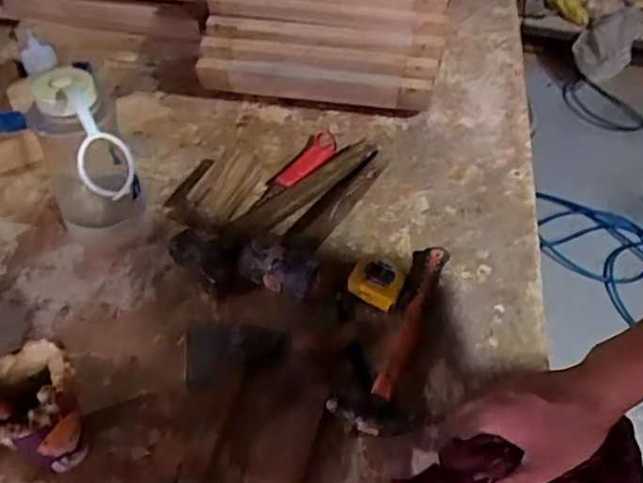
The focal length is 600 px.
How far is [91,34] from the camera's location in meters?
1.06

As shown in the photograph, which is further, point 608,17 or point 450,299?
point 608,17

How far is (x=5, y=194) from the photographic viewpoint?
0.85 meters

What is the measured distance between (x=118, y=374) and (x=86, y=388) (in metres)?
0.04

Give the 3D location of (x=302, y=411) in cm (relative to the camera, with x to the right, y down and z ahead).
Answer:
(-2.1, 18.8, 66.2)

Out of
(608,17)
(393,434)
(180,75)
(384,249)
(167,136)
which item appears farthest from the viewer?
(608,17)

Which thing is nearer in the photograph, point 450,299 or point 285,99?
point 450,299

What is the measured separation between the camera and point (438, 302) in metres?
0.77

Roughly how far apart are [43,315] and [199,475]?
0.943 feet

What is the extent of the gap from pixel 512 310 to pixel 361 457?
28.0 cm

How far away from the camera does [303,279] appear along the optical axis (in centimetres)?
71.6

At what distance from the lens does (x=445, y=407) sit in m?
0.67

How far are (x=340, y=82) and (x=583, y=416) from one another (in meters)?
0.67

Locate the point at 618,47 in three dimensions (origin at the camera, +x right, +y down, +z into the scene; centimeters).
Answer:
(107.5, -70.2, 216.8)

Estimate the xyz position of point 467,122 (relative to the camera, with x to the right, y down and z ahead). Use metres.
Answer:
(0.251, -0.204, 1.029)

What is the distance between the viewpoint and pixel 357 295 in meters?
0.76

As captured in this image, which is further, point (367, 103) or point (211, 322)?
point (367, 103)

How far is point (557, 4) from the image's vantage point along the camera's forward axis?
2.34 metres

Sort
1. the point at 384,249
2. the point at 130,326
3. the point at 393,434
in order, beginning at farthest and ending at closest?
the point at 384,249 > the point at 130,326 > the point at 393,434

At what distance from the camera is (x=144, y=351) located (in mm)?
711

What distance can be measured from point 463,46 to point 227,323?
0.74m

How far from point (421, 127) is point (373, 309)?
0.41 m

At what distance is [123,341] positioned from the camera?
72.0 centimetres
